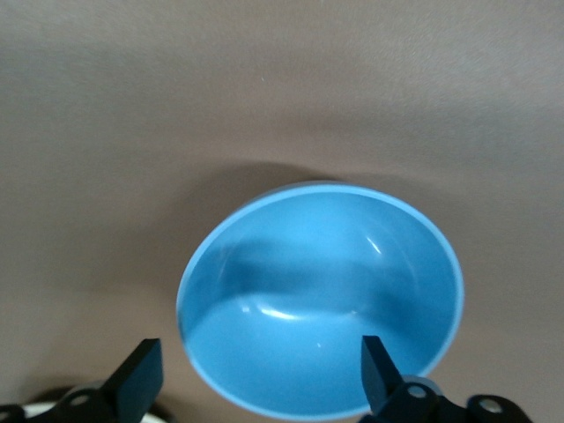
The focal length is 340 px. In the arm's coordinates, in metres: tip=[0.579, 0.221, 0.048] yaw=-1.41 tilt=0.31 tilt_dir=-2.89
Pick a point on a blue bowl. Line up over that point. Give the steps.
Blue bowl: pixel (318, 266)
Spot straight below the gripper: (265, 288)
Error right in the image: about 0.032 m
Error up in the image: about 0.015 m
Image right, in the arm's axes = (cos(yaw), sin(yaw)) = (cos(-1.41), sin(-1.41)) = (0.160, -0.987)
Image up, in the arm's axes = (-sin(yaw), cos(yaw)) = (0.987, 0.160)
Move = error right * image right + error up * image up = 0.032 * (0.160, -0.987) + 0.015 * (0.987, 0.160) = (0.020, -0.029) m
Goal = tip + move = (0.579, 0.221) + (0.020, -0.029) = (0.599, 0.192) m
Distance to move = sqrt(0.020^2 + (-0.029)^2) = 0.035 m
Lined up before the move (within 0.02 m)? 0.035 >= 0.02, so no
